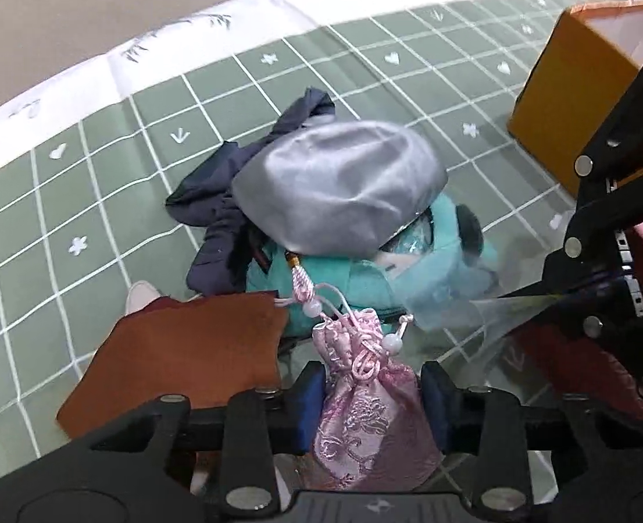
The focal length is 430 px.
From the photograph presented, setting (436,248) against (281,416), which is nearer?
(281,416)

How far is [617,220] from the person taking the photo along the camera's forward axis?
107 millimetres

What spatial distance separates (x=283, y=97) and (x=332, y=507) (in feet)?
0.962

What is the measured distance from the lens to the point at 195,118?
0.292 metres

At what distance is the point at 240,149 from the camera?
256mm

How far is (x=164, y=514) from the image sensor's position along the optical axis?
0.175ft

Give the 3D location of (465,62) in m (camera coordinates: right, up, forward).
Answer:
(0.121, 0.175, 0.336)

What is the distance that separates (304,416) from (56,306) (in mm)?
195

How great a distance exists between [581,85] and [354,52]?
7.43 inches

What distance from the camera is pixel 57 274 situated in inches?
9.12

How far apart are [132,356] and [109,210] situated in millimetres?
117

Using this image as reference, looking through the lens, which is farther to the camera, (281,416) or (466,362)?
(466,362)

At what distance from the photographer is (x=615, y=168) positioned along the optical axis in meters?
0.108

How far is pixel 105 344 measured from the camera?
193 mm

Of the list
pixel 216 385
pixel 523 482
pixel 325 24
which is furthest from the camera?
pixel 325 24

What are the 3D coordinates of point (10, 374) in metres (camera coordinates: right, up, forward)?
(-0.185, -0.063, 0.201)

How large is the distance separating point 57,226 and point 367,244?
207 millimetres

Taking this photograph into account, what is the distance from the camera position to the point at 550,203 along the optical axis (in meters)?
0.265

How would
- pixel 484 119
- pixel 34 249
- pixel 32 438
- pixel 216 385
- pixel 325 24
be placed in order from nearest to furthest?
pixel 216 385 < pixel 32 438 < pixel 34 249 < pixel 484 119 < pixel 325 24

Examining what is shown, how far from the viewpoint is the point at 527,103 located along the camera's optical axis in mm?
265

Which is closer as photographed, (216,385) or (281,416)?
(281,416)

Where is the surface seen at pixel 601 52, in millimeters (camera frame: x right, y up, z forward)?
(157, 124, 192)

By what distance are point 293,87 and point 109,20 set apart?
0.822 feet
